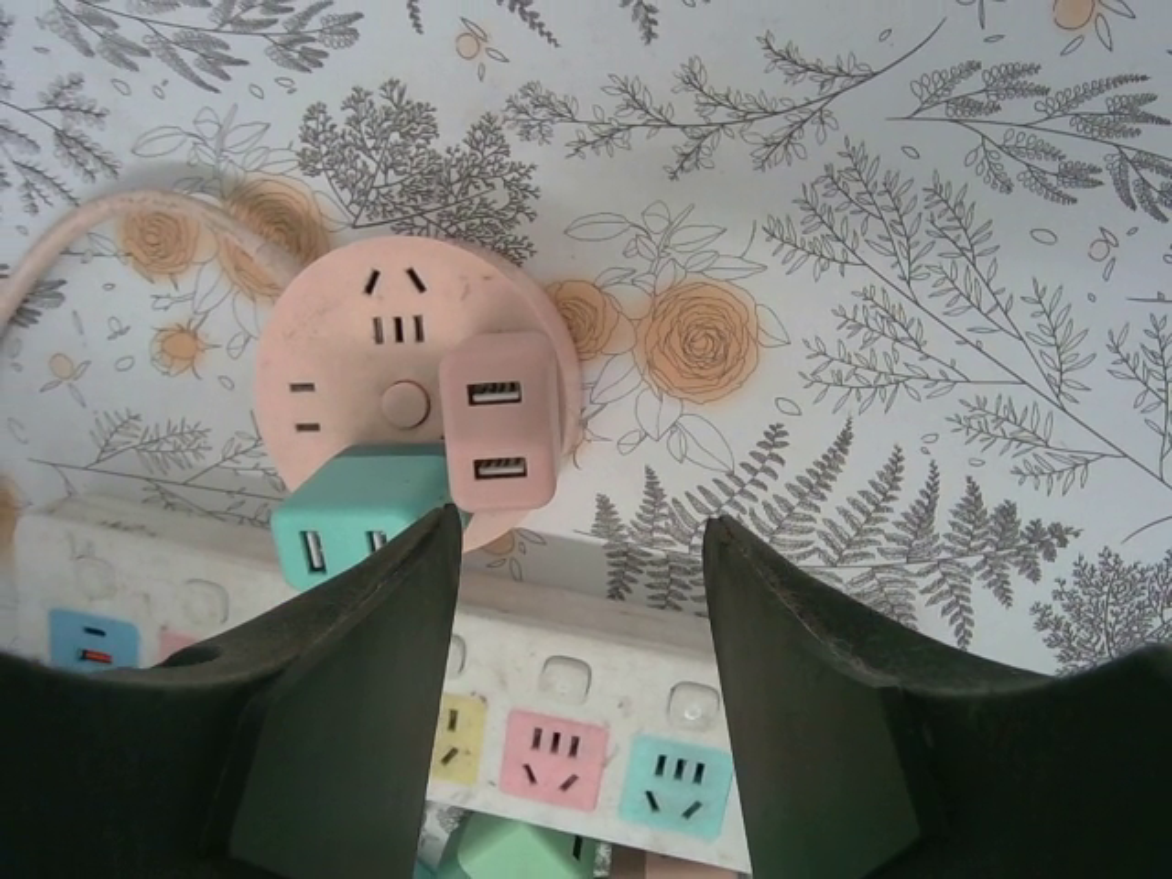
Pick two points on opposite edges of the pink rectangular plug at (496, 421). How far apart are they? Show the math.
Real span ~ 2.8 cm
Opposite edges: (443, 424), (556, 419)
Apparent span = sqrt((556 - 443)**2 + (424 - 419)**2) = 113 px
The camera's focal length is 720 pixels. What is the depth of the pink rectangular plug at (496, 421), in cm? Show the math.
Distance = focal length * real span / apparent span = 720 * 2.8 / 113 = 17.8 cm
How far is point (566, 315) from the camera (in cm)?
23.7
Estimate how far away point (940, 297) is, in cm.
22.2
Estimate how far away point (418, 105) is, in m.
0.228
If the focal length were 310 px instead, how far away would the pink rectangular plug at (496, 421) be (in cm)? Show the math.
Distance = focal length * real span / apparent span = 310 * 2.8 / 113 = 7.7 cm
